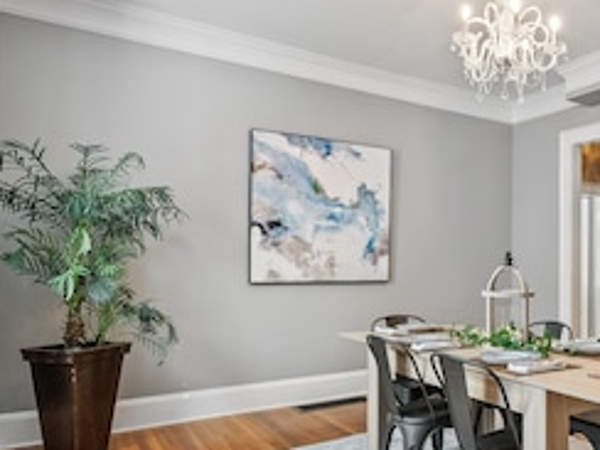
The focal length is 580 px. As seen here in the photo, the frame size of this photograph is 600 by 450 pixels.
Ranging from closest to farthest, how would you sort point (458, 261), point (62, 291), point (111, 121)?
point (62, 291)
point (111, 121)
point (458, 261)

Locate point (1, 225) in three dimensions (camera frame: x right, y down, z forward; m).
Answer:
(-1.64, 0.03, 4.24)

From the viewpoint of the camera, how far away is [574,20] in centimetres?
372

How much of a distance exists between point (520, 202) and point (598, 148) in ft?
4.43

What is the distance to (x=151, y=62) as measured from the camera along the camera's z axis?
15.3 feet

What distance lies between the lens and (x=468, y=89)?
212 inches

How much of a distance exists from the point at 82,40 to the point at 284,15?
1.29 meters

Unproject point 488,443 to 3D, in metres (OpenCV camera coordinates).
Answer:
(0.76, 0.89, 2.20)

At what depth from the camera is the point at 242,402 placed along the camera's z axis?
4683mm

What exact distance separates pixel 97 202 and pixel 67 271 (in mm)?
422

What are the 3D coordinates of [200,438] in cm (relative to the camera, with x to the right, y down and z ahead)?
(-57, 140, 410)

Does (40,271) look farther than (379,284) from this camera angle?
No

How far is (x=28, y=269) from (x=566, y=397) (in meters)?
3.11

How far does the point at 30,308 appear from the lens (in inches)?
169

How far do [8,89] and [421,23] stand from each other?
2.59 meters

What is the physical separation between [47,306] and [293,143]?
197cm

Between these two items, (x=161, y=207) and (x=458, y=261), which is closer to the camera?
(x=161, y=207)

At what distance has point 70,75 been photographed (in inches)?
177

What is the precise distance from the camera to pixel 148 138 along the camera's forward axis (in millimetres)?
4616

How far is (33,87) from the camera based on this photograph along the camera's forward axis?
442cm

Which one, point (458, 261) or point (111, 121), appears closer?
point (111, 121)

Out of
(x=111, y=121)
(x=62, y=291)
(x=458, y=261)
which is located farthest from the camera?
(x=458, y=261)

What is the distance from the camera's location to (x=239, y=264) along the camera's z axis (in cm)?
477
